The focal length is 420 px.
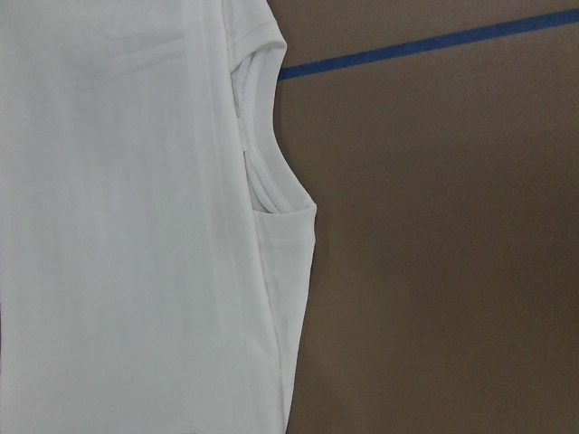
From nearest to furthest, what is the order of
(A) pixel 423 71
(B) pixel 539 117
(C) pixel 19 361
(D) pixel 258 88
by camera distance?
(B) pixel 539 117 → (A) pixel 423 71 → (D) pixel 258 88 → (C) pixel 19 361

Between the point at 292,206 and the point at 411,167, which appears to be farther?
the point at 292,206

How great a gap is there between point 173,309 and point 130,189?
120mm

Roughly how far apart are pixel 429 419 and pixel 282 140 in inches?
9.34

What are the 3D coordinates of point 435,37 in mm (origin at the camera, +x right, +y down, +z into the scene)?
(110, -136, 318)

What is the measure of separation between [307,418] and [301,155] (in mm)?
205

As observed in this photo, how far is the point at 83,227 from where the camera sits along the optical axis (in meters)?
0.407

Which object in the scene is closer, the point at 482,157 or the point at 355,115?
the point at 482,157

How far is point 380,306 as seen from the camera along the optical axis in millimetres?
311

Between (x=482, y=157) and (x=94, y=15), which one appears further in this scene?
(x=94, y=15)

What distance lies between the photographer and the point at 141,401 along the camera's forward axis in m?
0.362

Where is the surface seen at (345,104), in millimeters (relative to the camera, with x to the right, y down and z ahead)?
(44, -89, 336)

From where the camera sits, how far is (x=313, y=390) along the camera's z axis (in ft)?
1.050

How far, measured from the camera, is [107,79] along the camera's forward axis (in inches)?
16.45

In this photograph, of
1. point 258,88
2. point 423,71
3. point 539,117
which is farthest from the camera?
point 258,88

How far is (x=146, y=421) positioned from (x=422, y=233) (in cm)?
27.9

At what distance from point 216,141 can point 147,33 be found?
140 mm

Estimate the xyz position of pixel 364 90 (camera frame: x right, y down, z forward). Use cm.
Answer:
(5.8, -9.9, 33.2)

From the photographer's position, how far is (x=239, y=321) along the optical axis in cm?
34.3

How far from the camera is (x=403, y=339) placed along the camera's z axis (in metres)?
0.303

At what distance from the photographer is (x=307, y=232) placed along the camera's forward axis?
0.333 metres

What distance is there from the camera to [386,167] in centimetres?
32.0
